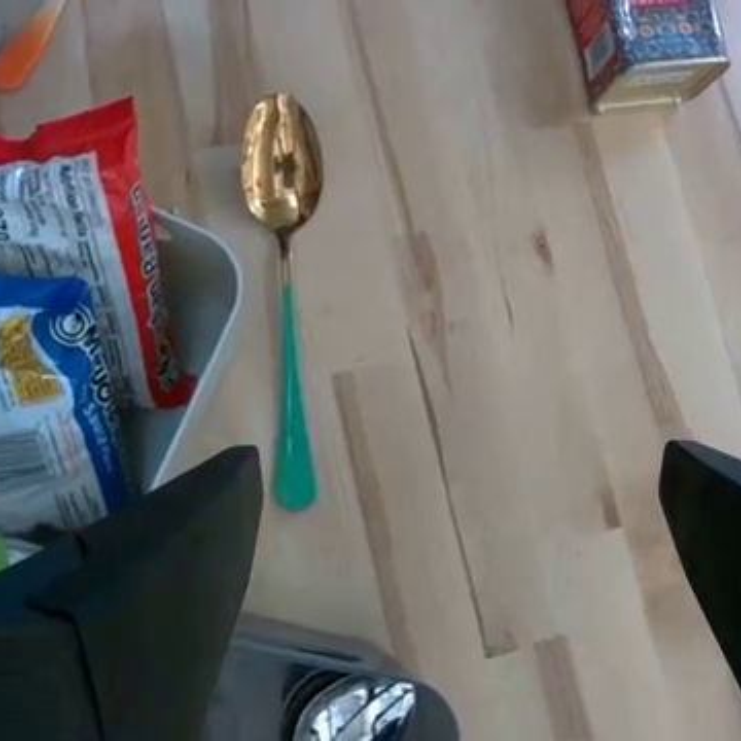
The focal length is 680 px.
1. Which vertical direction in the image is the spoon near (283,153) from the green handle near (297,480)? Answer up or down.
up
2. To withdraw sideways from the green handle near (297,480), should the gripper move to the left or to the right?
right
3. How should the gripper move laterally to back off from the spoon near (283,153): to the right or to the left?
right
